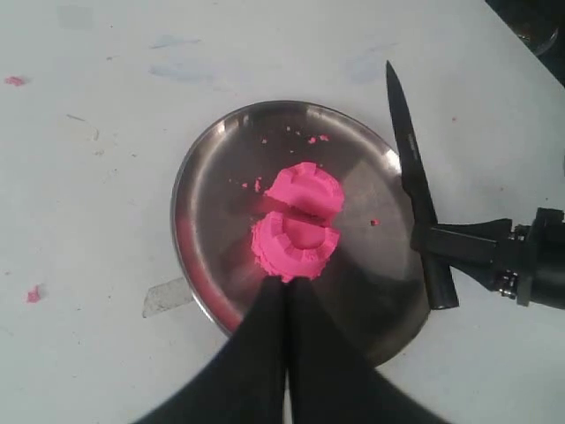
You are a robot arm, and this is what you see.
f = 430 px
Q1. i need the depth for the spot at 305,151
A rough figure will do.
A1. 44 cm

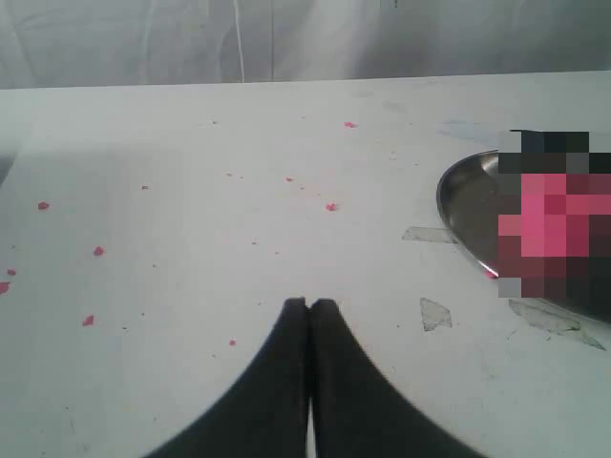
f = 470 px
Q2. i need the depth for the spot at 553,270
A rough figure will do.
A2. 38 cm

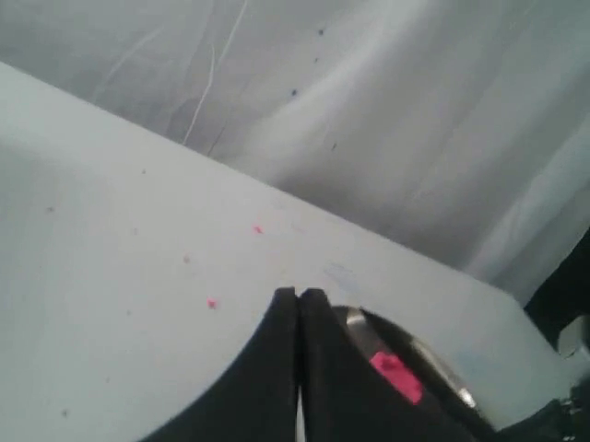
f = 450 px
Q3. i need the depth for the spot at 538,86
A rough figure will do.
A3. 82 cm

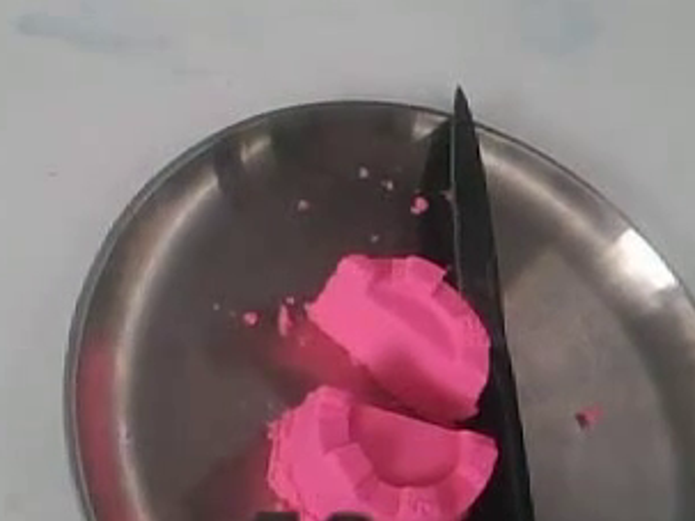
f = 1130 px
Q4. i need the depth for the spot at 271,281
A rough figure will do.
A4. 41 cm

